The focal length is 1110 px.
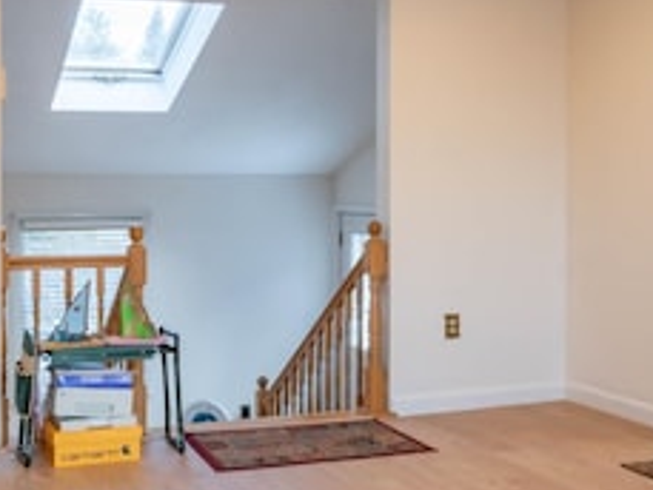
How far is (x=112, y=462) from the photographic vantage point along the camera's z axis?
4.38 m

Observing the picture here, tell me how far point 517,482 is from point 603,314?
1.50 meters

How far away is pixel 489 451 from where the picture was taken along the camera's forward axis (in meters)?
4.57

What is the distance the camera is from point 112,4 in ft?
22.7

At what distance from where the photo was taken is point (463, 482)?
4097 mm

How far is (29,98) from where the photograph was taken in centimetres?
693

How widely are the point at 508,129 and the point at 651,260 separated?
3.14 feet

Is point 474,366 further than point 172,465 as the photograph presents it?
Yes

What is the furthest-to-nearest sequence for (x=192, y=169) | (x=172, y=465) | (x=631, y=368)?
(x=192, y=169) > (x=631, y=368) > (x=172, y=465)

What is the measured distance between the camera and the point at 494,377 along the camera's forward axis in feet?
18.0

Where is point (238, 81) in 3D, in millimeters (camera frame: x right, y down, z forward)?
(-565, -1048, 7101)

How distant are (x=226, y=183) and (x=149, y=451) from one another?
4.35 meters

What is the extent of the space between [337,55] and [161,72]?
120 centimetres

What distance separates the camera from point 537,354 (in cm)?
557

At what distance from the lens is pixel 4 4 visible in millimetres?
5858

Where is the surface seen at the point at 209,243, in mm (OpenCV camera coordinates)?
(-915, -12, 8702)

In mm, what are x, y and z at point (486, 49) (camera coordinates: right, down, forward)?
(773, -946, 5381)

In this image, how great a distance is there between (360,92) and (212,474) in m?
3.92

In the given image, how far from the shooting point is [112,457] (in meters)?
4.40

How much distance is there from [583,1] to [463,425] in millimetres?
2140

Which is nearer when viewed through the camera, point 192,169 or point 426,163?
point 426,163

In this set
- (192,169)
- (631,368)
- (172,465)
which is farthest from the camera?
(192,169)
